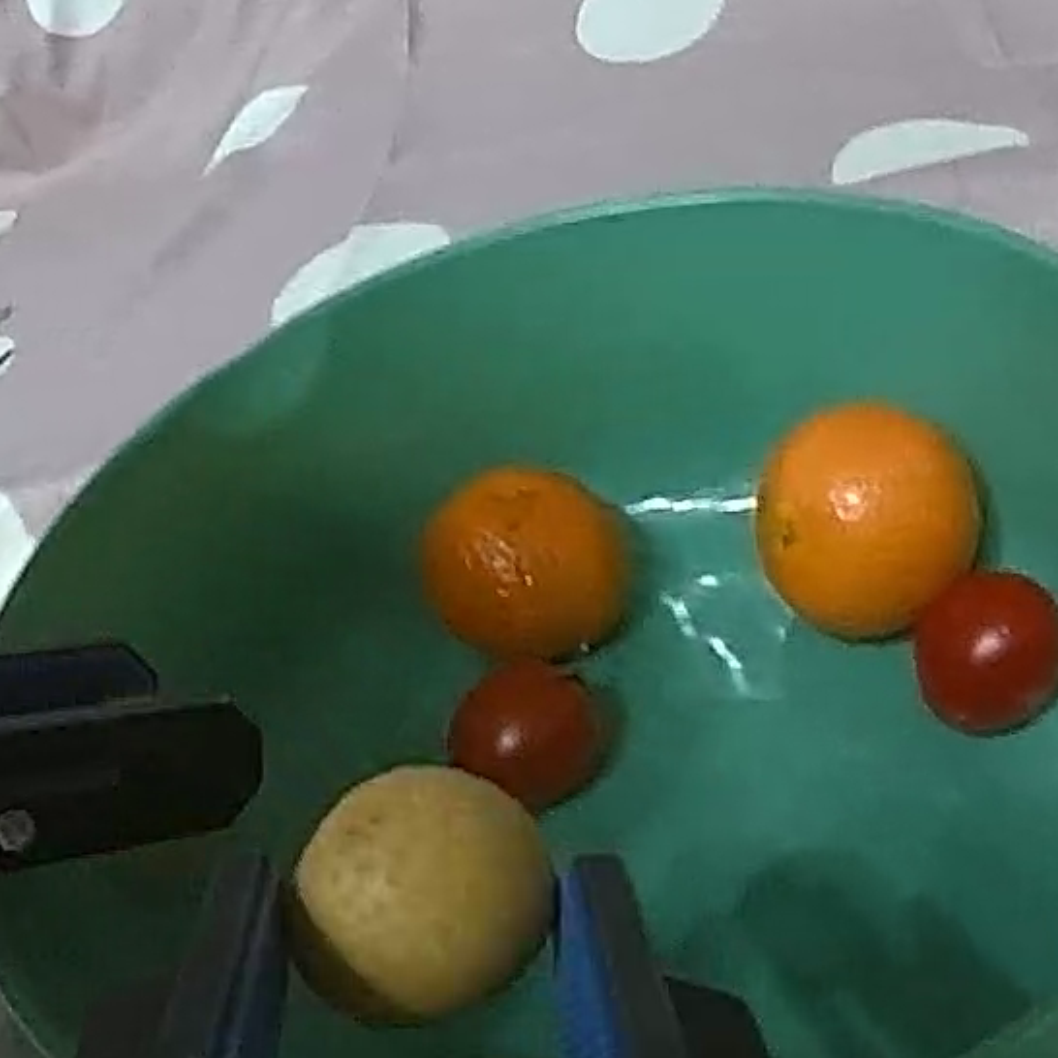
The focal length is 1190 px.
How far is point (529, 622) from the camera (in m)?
0.241
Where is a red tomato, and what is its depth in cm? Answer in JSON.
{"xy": [998, 650], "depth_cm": 19.4}
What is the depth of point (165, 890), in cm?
19.4
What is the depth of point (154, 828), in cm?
14.5
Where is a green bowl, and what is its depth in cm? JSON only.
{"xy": [1029, 938], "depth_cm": 17.3}
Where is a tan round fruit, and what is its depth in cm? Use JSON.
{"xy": [427, 869], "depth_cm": 10.9}
